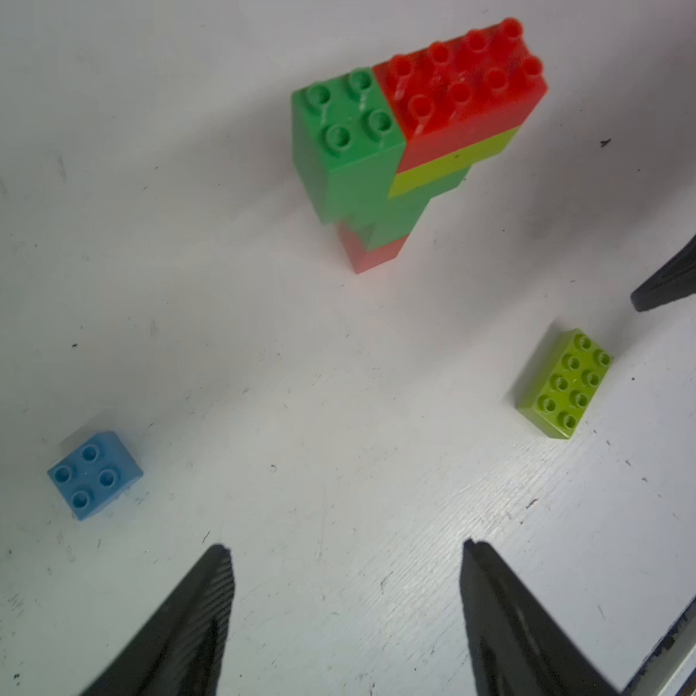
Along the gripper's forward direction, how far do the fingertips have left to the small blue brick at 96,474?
roughly 96 mm
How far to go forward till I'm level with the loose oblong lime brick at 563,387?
roughly 155 mm
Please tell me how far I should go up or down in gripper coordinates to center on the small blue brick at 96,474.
down 67 mm
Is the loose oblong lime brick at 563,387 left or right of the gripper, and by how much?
right 138 mm
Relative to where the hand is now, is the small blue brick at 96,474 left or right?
left
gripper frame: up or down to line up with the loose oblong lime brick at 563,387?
down
